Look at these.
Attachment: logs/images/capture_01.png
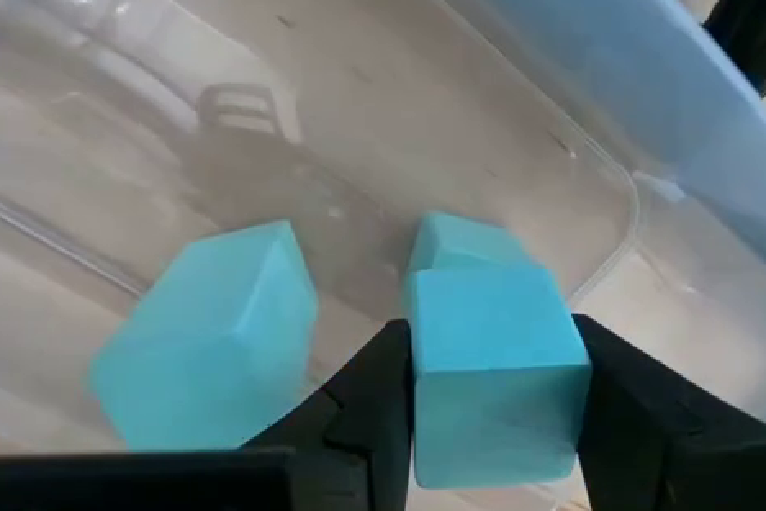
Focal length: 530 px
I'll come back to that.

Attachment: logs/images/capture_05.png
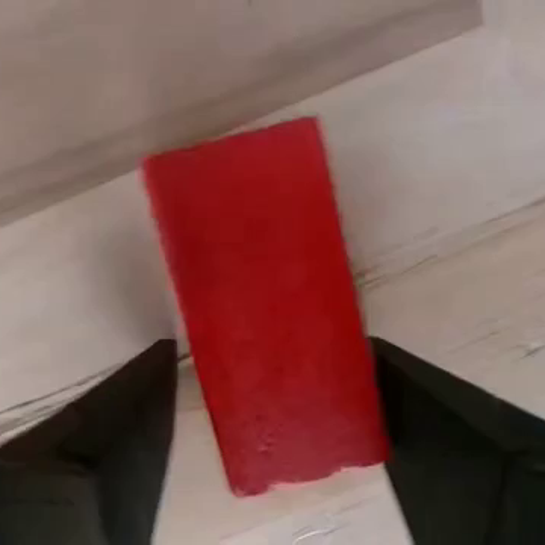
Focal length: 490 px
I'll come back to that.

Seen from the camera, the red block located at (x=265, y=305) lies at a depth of 0.081 m.
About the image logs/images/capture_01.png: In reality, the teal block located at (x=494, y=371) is 0.028 m wide.
